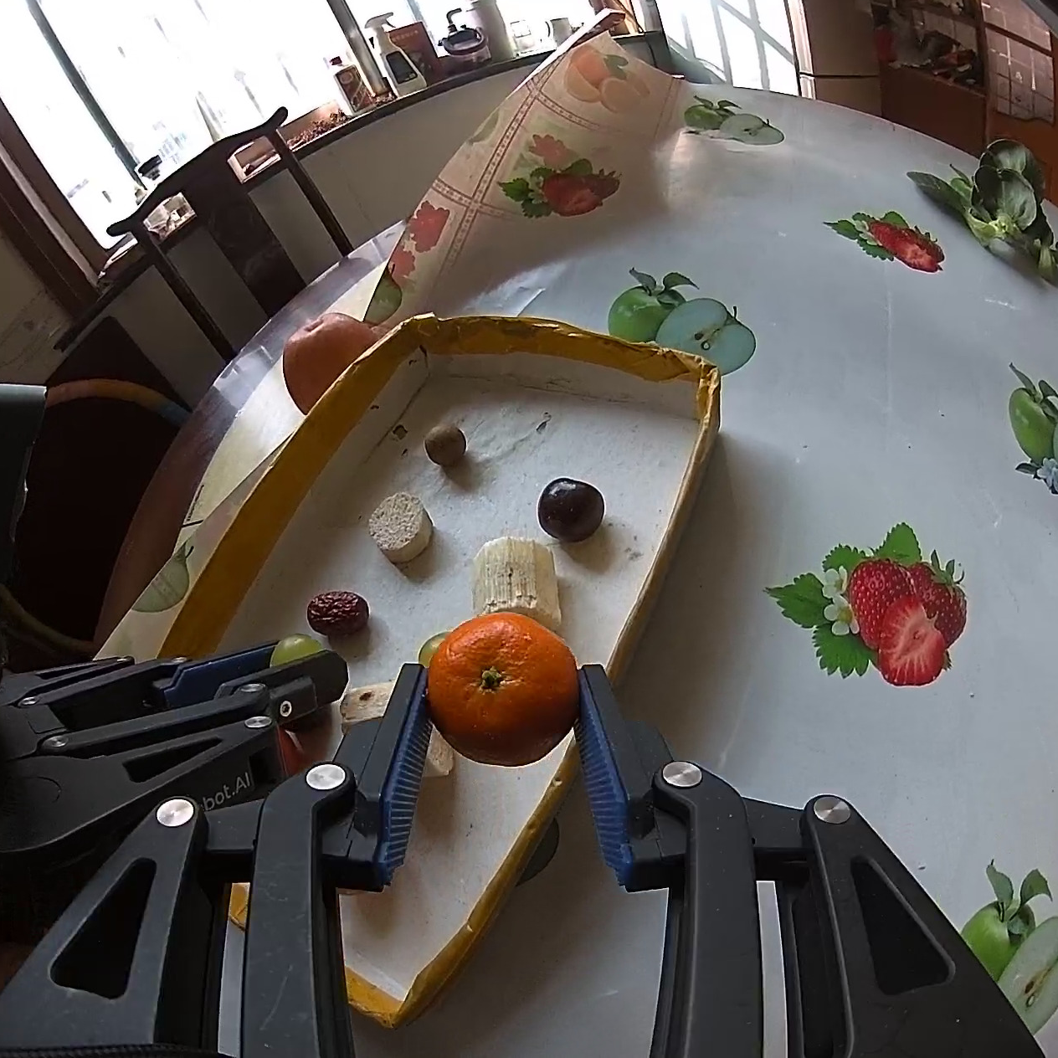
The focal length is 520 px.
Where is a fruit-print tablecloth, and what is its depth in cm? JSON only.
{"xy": [863, 490], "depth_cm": 19.3}
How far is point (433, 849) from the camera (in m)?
0.17
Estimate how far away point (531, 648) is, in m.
0.11
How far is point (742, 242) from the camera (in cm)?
26.6
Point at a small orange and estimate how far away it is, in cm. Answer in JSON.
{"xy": [505, 690], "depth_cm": 10.1}
